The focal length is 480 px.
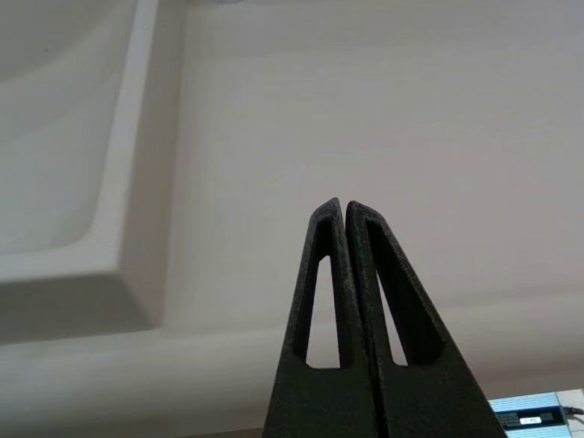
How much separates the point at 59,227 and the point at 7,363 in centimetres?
10.8

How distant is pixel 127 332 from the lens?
24.4 cm

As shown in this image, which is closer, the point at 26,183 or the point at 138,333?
the point at 138,333

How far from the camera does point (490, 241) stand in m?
0.268

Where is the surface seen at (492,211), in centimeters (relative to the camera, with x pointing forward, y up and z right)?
(28.1, 0.4, 12.0)

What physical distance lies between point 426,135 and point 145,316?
212mm

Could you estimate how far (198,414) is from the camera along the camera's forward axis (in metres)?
0.239

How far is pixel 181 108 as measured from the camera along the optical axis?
1.160ft

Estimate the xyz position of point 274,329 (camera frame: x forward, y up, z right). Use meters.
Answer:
(0.238, -0.055, -0.009)

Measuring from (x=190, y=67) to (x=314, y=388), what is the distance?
0.351 meters

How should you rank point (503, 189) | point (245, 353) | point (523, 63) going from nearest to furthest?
point (245, 353), point (503, 189), point (523, 63)

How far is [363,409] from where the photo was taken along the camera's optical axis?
0.233 feet

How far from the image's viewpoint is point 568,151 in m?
0.306

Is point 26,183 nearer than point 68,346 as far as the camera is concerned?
No

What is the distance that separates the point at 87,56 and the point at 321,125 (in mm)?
233

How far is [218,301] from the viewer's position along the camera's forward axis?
10.03 inches

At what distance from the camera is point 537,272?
0.254 metres

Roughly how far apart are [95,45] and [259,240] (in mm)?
268

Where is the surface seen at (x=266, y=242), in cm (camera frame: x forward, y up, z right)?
(27.8, -1.4, -1.4)

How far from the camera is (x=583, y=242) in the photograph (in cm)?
26.3

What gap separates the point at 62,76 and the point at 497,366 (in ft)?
1.373

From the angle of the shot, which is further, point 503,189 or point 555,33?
point 555,33

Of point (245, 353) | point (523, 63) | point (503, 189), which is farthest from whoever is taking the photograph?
point (523, 63)
